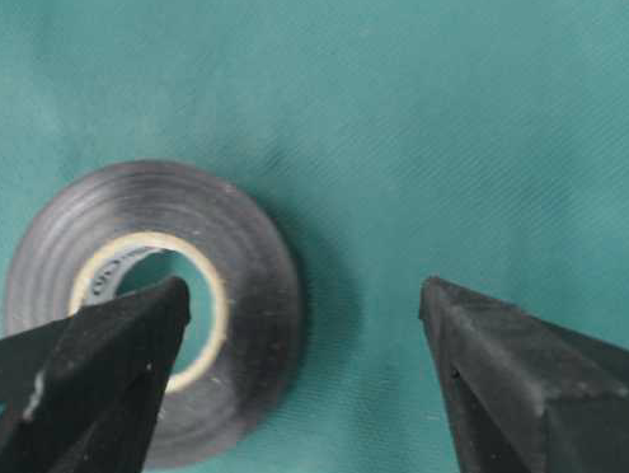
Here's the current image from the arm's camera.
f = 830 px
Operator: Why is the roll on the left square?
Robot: It isn't square; it's round.
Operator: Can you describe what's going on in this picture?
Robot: A roll of dark tape lies flat on a teal, fabric-like surface. Two dark gripper fingers reach in from the lower left and lower right, with the left one overlapping the roll. The rest of the surface looks empty.
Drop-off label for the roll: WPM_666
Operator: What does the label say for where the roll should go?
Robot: WPM_666
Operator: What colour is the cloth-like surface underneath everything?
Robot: The surface is a teal green.
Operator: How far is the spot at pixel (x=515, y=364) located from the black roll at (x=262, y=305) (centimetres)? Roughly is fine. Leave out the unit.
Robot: 9
